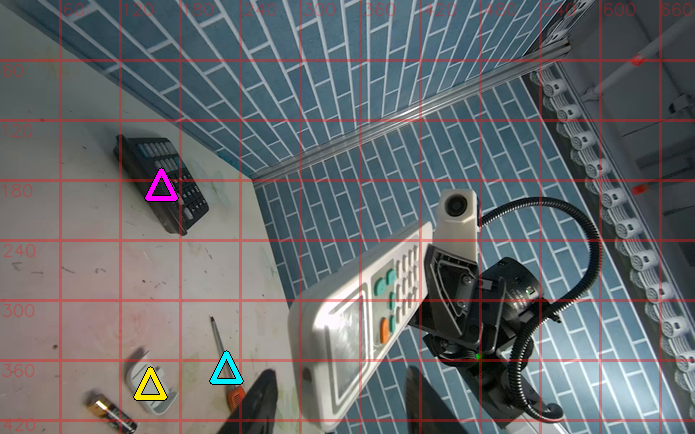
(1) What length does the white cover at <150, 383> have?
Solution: ~5.9 centimeters
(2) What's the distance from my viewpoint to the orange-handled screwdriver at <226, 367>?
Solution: ~35.9 centimeters
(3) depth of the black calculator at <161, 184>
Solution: ~31.9 centimeters
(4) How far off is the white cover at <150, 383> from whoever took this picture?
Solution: ~24.7 centimeters
